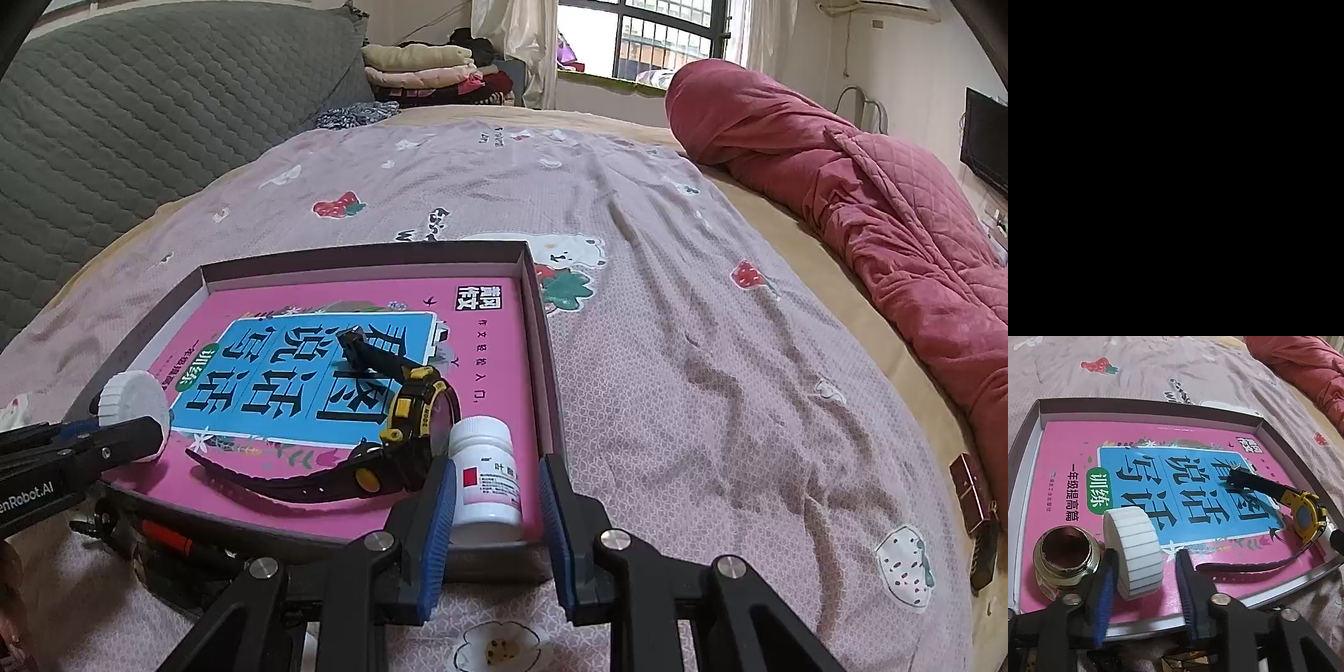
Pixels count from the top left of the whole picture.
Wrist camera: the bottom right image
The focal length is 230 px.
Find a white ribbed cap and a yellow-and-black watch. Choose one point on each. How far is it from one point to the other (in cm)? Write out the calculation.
White ribbed cap: at (1137, 557), depth ≈ 9.9 cm
Yellow-and-black watch: at (1306, 516), depth ≈ 17.3 cm
Difference across the image ≈ 14.8 cm
Depth difference = 17.3 - 9.9 = 7.4 cm
Distance = sqrt(difference across the image^2 + depth difference^2) = sqrt(14.8^2 + 7.4^2) = 16.5 cm
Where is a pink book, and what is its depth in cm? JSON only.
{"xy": [1063, 449], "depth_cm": 20.7}
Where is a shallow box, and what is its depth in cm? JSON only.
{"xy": [1011, 478], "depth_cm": 15.0}
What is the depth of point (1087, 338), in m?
0.461
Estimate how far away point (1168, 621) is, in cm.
10.1
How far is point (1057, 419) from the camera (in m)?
0.232
